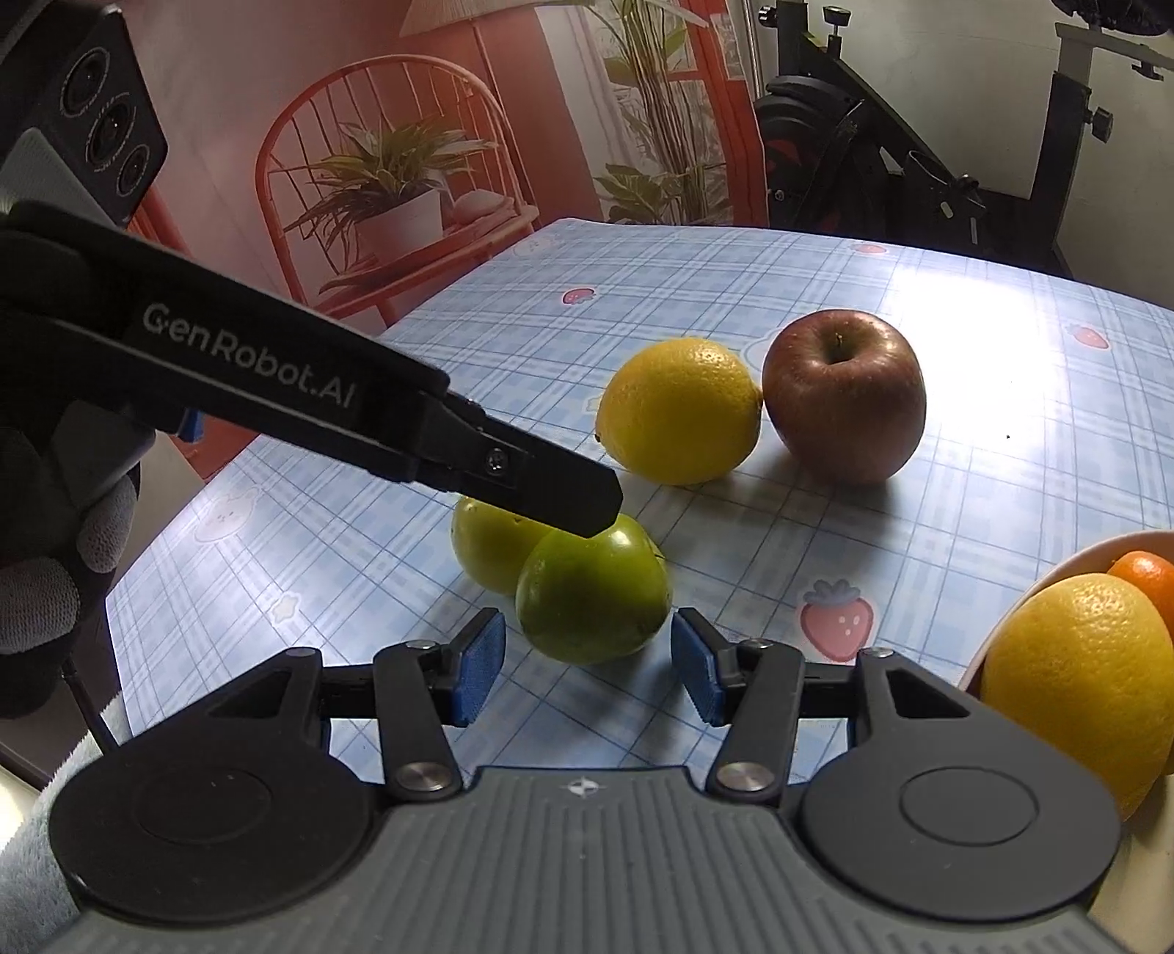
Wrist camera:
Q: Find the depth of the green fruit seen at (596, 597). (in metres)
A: 0.128m or so.
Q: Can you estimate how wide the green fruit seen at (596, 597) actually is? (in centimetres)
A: Around 3.9cm across.
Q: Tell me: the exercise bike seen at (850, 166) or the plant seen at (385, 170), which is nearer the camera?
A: The plant is in front.
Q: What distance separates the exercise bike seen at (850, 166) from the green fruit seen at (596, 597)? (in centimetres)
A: Estimated: 107.9cm.
